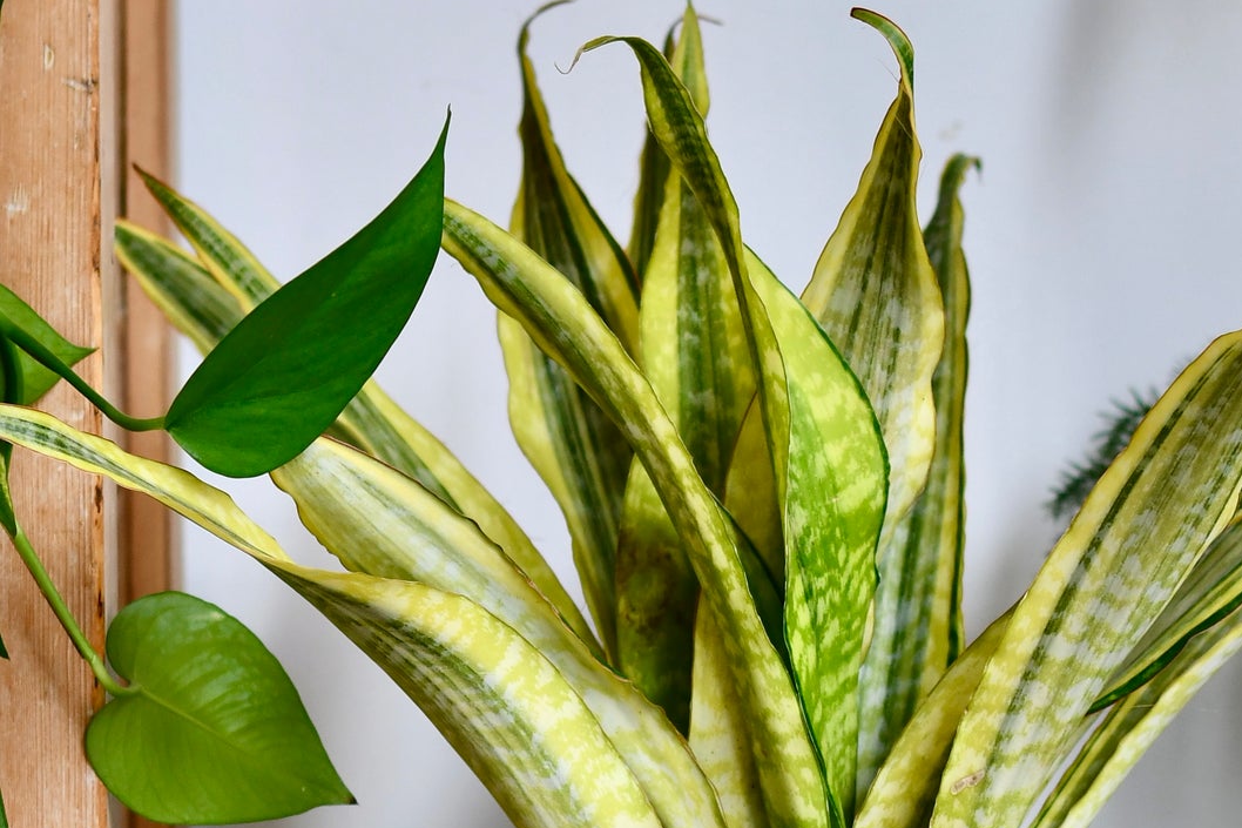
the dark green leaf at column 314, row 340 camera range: 926 millimetres.
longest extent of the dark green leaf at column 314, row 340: 113 millimetres.
